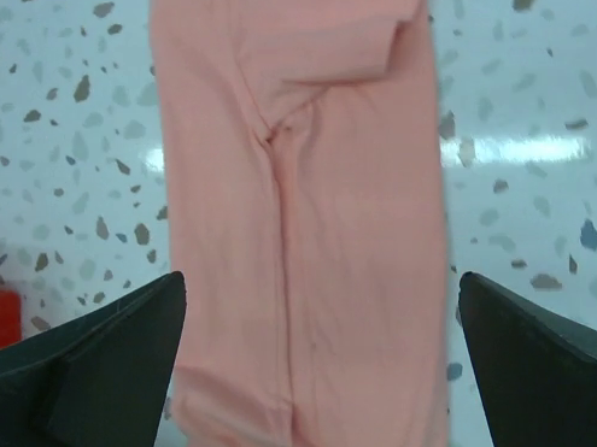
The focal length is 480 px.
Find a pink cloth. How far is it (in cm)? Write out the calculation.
Position in the image: (290, 36)
Edges: (171, 221), (443, 218)
Apparent size = √((443 - 171)² + (221 - 218)²) = 272 px
Actual size ≈ 22.3 cm
Depth = focal length · actual size / apparent size = 480 · 22.3 / 272 = 39.4 cm
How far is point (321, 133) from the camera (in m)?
0.367
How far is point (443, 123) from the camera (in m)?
0.346
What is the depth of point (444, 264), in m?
0.353
